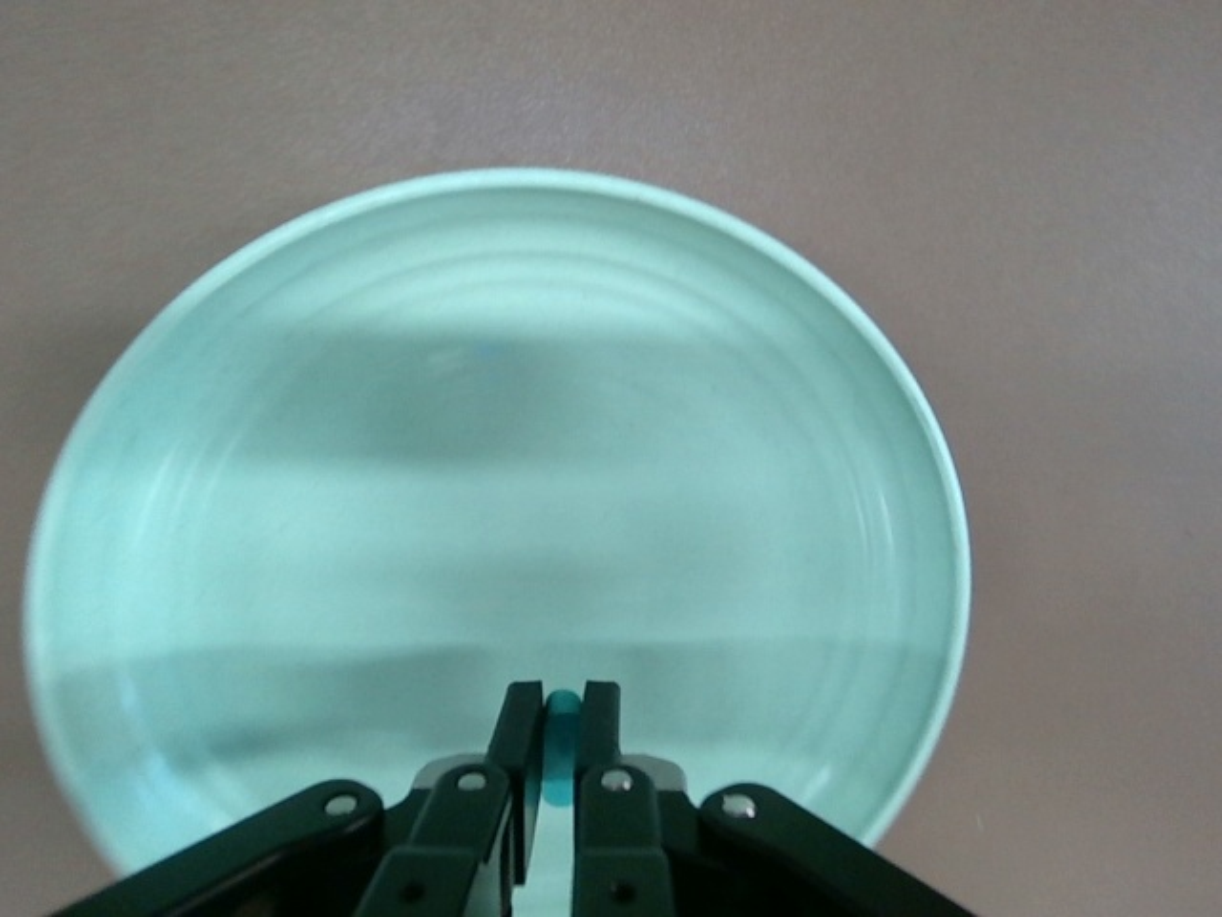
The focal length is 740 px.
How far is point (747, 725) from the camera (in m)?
0.188
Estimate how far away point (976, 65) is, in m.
0.165
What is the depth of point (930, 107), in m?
0.166
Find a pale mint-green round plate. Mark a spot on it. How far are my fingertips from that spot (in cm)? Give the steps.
Where the fingertips would meet: at (567, 730), depth ≈ 16.4 cm
Pale mint-green round plate: at (482, 430), depth ≈ 16.4 cm
Ahead = object depth - fingertip depth = 16.4 - 16.4 = 0.0 cm
Right of the fingertips ≈ -1.9 cm
Down from the fingertips ≈ -6.7 cm
Total distance = √(ahead² + right² + down²) = √(0.0² + (-1.9)² + (-6.7)²) = 7.0 cm
